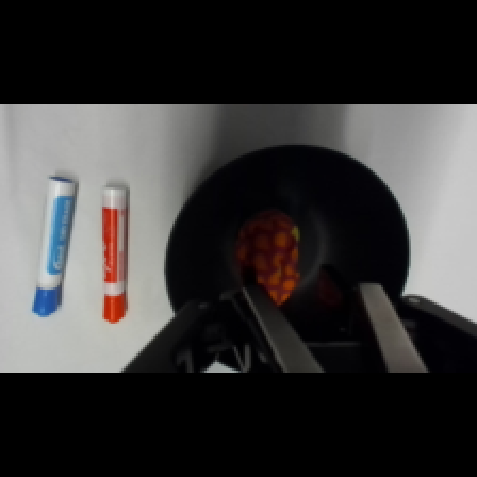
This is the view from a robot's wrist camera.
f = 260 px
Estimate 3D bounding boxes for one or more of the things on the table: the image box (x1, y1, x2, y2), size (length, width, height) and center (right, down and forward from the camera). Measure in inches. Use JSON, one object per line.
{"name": "blue dry erase marker", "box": [32, 177, 77, 317], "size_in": [4.7, 0.7, 0.6], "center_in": [-6.0, 0.3, 8.5]}

